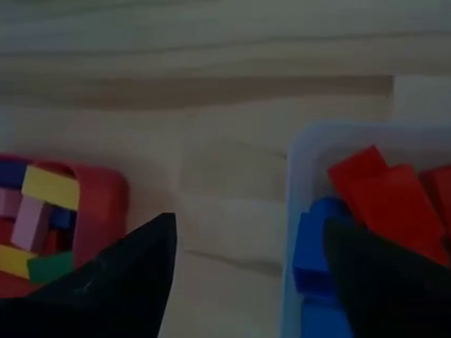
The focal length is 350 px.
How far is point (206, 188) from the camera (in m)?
0.273
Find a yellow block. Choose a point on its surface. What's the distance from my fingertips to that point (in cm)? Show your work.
Where the fingertips would meet: at (255, 226), depth ≈ 10.9 cm
Yellow block: at (51, 187), depth ≈ 27.3 cm
Ahead = object depth - fingertip depth = 27.3 - 10.9 = 16.4 cm
Right of the fingertips ≈ -14.5 cm
Down from the fingertips ≈ -0.3 cm
Straight-line distance = √(ahead² + right² + down²) = √(16.4² + (-14.5)² + (-0.3)²) = 21.9 cm
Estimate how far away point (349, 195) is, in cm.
19.4
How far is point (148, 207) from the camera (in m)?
0.292
